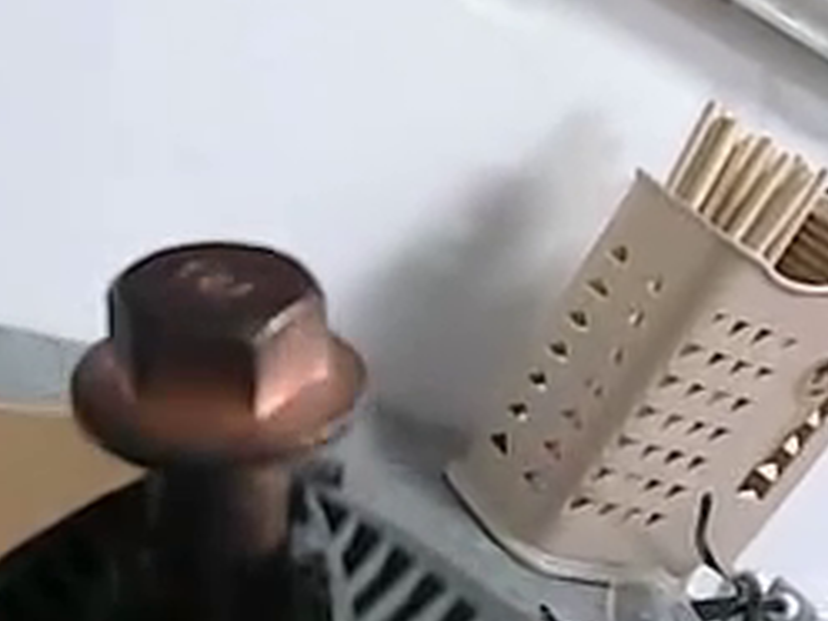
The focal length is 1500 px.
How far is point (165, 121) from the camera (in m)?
0.56
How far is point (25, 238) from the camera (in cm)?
55.2
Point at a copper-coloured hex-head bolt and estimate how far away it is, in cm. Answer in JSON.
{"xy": [218, 368], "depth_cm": 9.8}
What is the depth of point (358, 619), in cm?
10.4
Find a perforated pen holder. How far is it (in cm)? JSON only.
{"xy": [686, 375], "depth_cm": 60.7}
